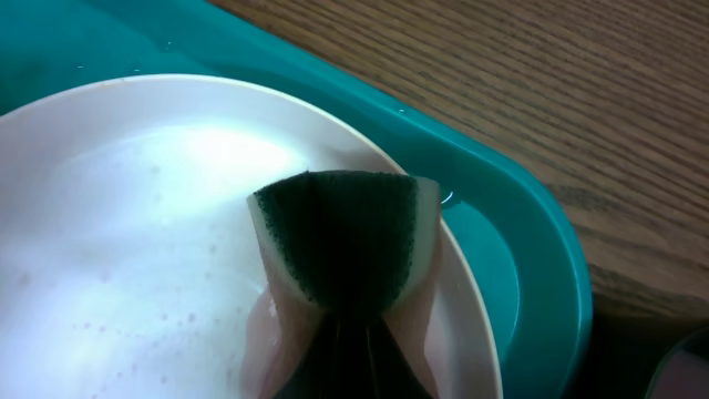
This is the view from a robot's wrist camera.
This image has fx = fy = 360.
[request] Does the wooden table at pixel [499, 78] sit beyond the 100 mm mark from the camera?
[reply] yes
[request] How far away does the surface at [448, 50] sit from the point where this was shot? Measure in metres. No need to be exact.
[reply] roughly 0.14 m
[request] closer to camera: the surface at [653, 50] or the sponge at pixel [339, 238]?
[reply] the sponge at pixel [339, 238]
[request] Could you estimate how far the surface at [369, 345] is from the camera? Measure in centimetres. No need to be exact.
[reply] roughly 7 cm
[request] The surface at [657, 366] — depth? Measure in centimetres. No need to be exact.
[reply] roughly 8 cm
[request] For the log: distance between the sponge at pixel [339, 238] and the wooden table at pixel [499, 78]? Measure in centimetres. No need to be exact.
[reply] roughly 9 cm
